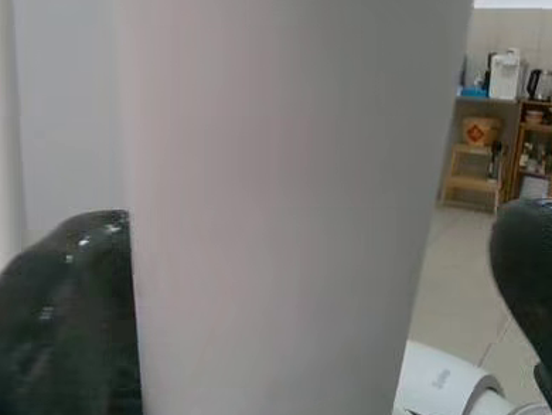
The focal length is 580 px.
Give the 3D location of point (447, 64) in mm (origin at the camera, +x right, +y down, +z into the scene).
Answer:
(19, -16, 62)

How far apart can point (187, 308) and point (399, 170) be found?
30mm

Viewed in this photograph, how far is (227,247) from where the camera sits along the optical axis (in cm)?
6.3

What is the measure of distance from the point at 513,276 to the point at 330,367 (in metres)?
0.038

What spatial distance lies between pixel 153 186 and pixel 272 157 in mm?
15

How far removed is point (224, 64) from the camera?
0.184 feet

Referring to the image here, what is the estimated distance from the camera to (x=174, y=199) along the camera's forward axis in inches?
2.52

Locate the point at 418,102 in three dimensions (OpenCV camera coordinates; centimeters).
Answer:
(1.5, -1.1, 6.2)

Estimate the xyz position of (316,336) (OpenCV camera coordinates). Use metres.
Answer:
(0.005, 0.015, 0.069)

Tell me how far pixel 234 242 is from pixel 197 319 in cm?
1.2

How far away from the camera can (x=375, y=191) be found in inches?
2.46

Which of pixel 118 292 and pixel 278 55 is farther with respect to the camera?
pixel 118 292

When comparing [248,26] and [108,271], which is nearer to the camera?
[248,26]

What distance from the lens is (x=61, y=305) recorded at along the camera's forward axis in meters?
0.066

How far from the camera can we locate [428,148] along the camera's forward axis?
6.7 cm

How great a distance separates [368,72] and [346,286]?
2.5cm

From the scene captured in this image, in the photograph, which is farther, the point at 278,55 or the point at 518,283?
the point at 518,283

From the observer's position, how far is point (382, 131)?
6.1 cm

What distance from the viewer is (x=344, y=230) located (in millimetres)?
63

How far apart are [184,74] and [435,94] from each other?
0.090 ft

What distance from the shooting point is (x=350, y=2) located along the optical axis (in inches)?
2.14
